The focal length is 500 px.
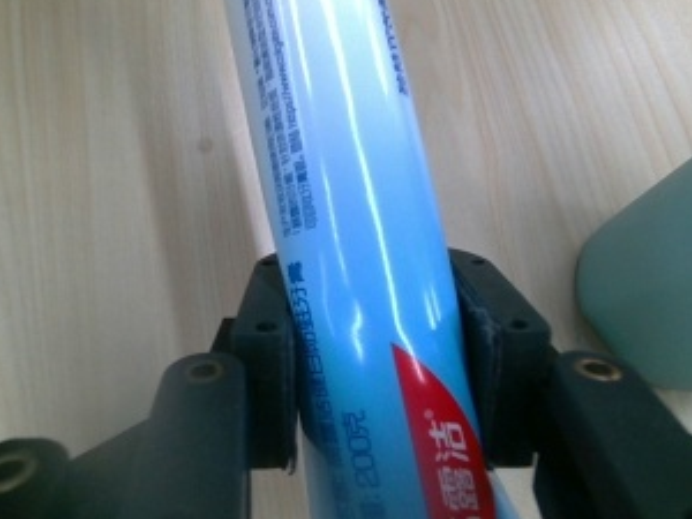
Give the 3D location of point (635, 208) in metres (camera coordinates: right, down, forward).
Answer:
(0.102, -0.018, 0.180)

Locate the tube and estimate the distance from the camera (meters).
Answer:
(344, 158), 0.083 meters

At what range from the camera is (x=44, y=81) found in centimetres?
18.5

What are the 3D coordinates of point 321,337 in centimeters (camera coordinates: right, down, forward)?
(-0.4, 1.3, 8.1)

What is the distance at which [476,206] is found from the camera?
205 mm

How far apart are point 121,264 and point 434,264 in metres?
0.125

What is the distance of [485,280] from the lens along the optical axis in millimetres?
91

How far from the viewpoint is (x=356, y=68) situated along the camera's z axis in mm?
85

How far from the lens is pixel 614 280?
0.585 ft

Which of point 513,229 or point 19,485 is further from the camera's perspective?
point 513,229

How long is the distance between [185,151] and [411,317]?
138 mm

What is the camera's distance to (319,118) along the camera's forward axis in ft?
0.273

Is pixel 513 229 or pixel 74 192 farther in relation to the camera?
pixel 513 229

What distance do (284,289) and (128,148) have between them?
0.125 metres

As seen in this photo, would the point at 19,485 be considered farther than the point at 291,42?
No

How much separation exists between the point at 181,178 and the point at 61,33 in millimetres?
80

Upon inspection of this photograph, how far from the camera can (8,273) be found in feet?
0.526

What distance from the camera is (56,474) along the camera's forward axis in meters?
0.055
